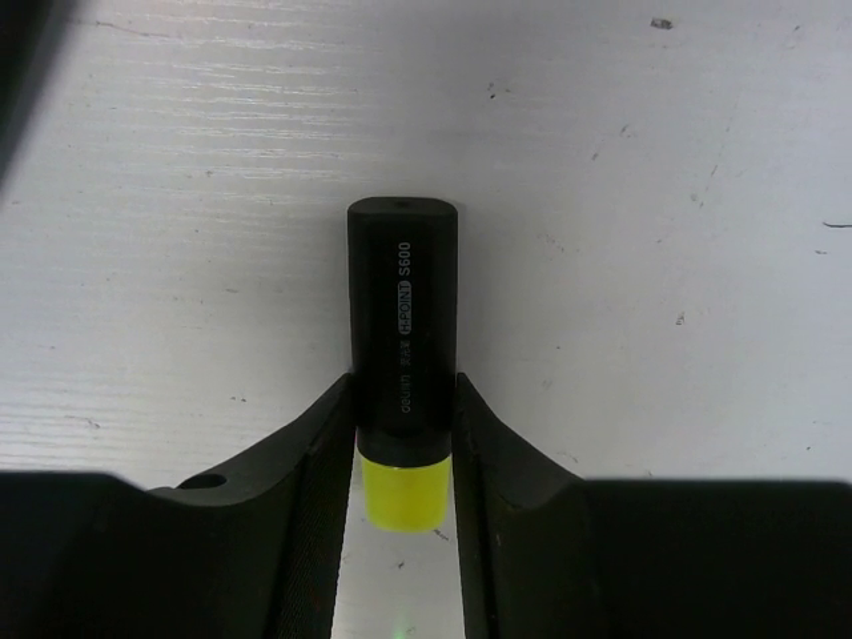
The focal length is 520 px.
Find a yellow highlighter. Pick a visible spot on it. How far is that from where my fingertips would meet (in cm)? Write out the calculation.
Where the fingertips would meet: at (404, 385), depth: about 14.9 cm
Yellow highlighter: at (404, 238), depth: about 11.3 cm
Ahead = object depth - fingertip depth = 11.3 - 14.9 = -3.6 cm
Right of the fingertips: about 0.1 cm
Down from the fingertips: about -3.6 cm
Distance = sqrt(ahead^2 + right^2 + down^2) = sqrt((-3.6)^2 + 0.1^2 + (-3.6)^2) = 5.1 cm
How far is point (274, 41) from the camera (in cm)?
9.8
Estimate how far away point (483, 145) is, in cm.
11.1
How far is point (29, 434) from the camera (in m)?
0.16
